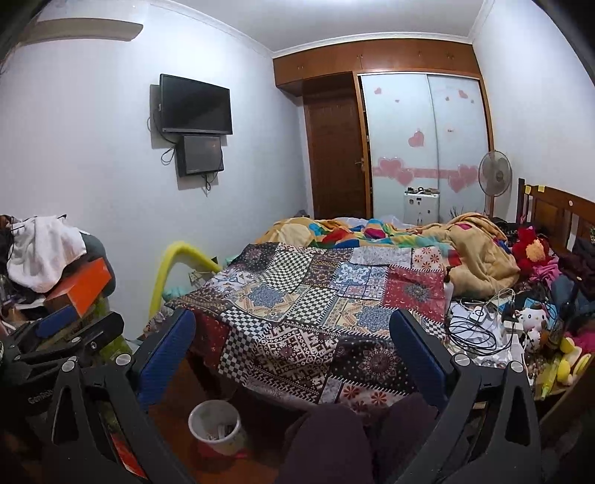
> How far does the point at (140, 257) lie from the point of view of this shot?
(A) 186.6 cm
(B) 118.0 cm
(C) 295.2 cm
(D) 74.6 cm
(B) 118.0 cm
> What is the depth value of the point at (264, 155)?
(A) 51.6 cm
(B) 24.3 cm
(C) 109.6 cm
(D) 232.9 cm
(D) 232.9 cm
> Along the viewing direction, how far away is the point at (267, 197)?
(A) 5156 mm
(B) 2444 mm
(B) 2444 mm
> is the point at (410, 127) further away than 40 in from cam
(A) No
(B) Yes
(B) Yes
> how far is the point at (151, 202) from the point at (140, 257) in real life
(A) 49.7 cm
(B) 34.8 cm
(B) 34.8 cm
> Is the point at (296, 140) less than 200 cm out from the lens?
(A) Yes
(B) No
(B) No
